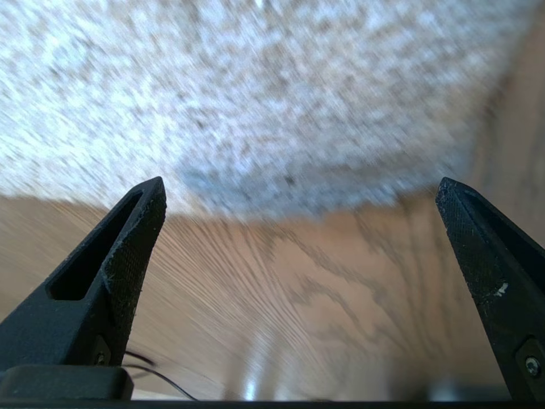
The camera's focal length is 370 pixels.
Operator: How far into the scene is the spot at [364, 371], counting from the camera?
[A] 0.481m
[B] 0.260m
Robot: A
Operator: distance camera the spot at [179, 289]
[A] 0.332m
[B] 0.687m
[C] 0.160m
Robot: A
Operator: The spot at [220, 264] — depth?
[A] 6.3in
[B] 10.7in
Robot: B
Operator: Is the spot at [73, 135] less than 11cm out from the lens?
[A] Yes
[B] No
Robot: B
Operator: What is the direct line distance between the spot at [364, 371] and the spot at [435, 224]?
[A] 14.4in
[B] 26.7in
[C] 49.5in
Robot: A
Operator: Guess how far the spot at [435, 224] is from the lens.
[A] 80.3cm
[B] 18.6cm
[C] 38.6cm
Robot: B
